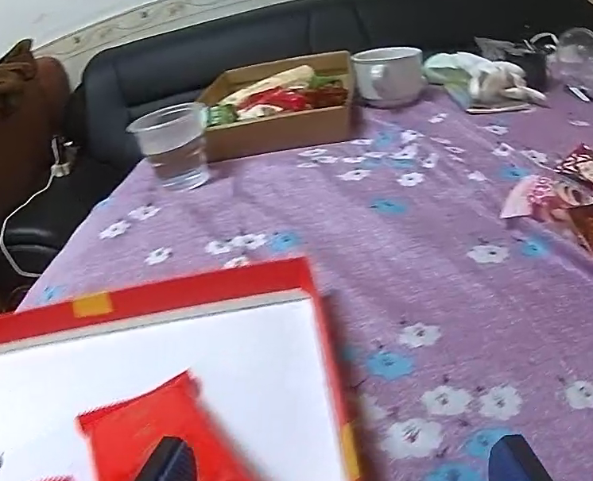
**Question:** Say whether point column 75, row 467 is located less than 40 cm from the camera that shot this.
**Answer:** Yes.

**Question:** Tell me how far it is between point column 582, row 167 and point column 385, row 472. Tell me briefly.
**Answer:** Roughly 30 cm.

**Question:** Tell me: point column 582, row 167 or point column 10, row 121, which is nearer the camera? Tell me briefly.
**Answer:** Point column 582, row 167, I think.

